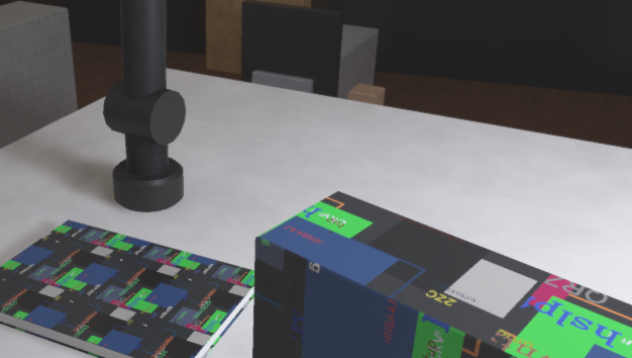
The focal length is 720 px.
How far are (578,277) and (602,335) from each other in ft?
1.41

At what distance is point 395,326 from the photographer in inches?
10.18

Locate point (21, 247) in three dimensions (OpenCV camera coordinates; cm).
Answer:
(-26.7, 6.2, 63.7)

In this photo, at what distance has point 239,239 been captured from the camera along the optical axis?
2.211 ft

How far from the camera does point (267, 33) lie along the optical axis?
2593mm

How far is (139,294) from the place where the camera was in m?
0.56

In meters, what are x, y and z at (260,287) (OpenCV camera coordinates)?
(-0.023, 0.045, 0.298)

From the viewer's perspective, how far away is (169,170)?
2.356ft

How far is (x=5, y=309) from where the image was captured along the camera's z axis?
53.5 cm

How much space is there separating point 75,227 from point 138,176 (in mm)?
84

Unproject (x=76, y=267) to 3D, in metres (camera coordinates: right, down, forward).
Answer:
(-0.201, 0.074, 0.592)

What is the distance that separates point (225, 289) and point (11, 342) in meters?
0.17

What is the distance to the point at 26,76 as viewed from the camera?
1.83 metres

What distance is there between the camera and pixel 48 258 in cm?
60.2

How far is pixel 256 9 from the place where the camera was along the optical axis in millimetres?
2569
